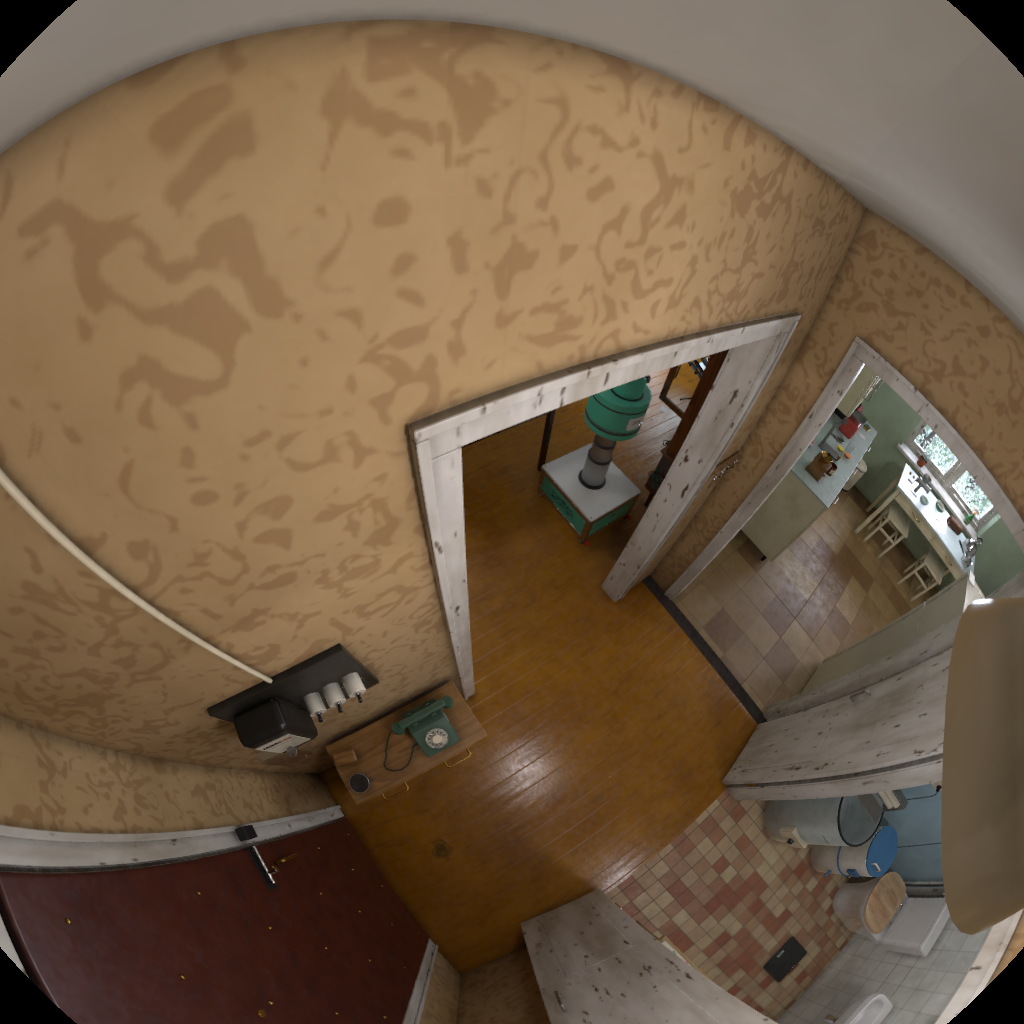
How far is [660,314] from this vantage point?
59.8 cm

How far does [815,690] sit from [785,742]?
0.389m

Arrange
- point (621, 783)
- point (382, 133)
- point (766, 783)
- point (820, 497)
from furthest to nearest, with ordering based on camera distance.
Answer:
1. point (820, 497)
2. point (621, 783)
3. point (766, 783)
4. point (382, 133)

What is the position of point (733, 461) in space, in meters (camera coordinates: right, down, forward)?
(1.063, -0.242, 1.737)

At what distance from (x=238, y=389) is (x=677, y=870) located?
2811mm

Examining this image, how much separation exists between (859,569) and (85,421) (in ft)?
15.082

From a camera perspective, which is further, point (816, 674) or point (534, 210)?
point (816, 674)

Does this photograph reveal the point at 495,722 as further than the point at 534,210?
Yes

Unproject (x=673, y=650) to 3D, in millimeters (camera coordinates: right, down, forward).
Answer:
(1055, 905, 2398)

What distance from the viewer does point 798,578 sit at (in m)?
2.763

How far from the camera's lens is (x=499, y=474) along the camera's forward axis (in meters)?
3.135

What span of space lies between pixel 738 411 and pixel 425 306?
124.5 centimetres

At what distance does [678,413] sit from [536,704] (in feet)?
5.897

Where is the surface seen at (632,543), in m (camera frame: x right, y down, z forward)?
(0.656, 0.171, 2.136)

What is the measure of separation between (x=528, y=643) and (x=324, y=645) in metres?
1.771

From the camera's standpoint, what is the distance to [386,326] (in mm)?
363

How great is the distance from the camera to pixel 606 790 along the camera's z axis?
187.8cm

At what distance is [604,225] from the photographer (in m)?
0.400

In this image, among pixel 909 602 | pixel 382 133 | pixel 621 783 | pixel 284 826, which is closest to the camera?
pixel 382 133

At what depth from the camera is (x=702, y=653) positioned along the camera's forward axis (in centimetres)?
239.5

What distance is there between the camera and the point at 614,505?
103.89 inches

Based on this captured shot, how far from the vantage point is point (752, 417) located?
4.688 feet

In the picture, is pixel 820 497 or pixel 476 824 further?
pixel 820 497
